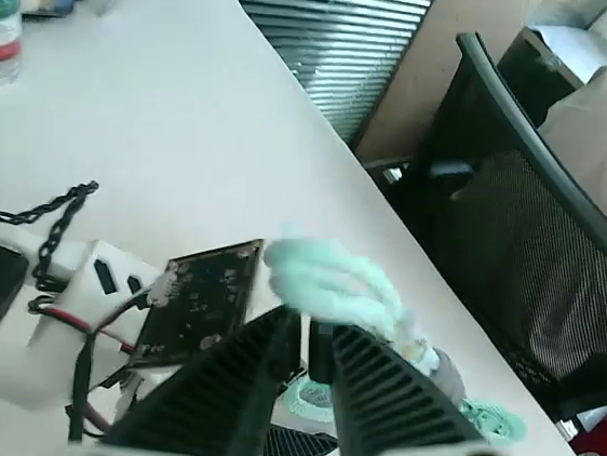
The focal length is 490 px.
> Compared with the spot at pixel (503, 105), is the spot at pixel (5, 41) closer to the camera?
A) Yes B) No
A)
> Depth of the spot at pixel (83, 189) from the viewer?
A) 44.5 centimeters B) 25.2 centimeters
A)
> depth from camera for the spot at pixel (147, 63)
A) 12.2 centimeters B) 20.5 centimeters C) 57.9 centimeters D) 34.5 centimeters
C)
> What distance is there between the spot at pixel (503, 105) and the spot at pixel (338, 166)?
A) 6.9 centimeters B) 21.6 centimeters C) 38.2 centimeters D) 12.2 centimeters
B)
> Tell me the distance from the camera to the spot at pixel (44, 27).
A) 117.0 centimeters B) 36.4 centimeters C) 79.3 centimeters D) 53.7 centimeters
D)
